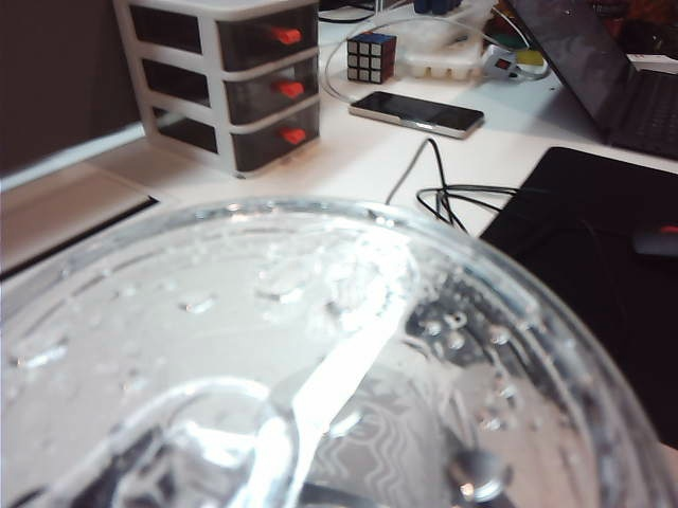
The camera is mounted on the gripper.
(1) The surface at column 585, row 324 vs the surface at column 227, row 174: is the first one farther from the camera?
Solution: no
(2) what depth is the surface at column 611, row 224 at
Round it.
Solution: 42 centimeters
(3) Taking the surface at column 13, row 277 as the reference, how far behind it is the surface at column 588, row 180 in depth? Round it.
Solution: 13 centimeters
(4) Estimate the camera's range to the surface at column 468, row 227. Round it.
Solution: 42 centimeters
